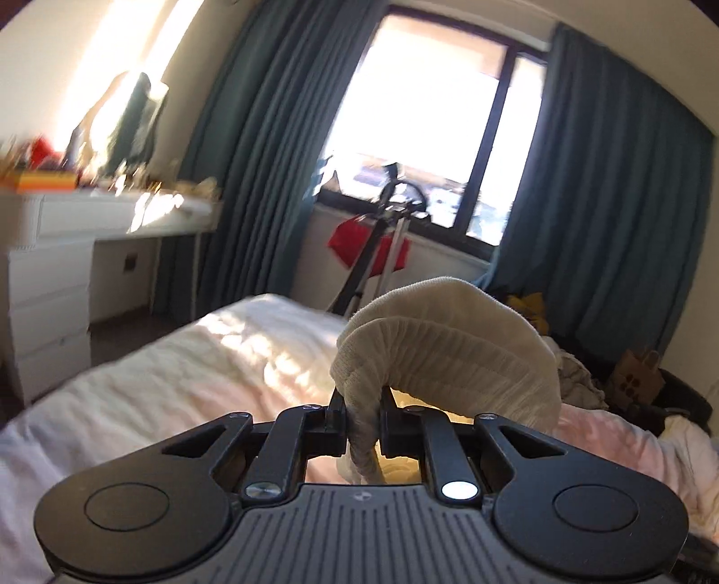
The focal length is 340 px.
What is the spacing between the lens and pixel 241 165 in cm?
161.5

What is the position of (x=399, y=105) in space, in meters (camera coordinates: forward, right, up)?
(1.624, 0.206, 1.170)

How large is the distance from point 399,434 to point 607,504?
6.1 centimetres

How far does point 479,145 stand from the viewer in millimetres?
1597

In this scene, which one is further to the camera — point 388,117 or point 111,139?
point 388,117

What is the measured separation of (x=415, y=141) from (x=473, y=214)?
522 millimetres

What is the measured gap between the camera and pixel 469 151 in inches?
64.37

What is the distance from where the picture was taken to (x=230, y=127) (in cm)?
155.7

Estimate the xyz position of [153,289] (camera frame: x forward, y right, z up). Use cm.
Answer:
(174.1, -126.9, 14.3)

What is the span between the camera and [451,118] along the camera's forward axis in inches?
63.21

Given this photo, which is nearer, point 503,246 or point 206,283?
point 503,246

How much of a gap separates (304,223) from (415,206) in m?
0.68

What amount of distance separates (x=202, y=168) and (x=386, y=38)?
1357 millimetres

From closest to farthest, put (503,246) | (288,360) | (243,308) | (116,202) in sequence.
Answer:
(288,360)
(243,308)
(116,202)
(503,246)

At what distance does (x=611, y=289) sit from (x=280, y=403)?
179.5 centimetres

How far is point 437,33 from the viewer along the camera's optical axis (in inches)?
58.03

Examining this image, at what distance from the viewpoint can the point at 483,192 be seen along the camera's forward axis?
165.3 cm

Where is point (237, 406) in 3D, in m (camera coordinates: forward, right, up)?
(0.349, -0.142, -0.106)

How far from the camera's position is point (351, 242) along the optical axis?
147.1 centimetres

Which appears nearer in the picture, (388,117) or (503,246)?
(503,246)

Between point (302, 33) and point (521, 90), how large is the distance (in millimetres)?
1315

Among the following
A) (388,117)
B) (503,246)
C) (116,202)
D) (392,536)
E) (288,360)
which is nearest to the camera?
(392,536)

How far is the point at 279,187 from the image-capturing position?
5.239ft
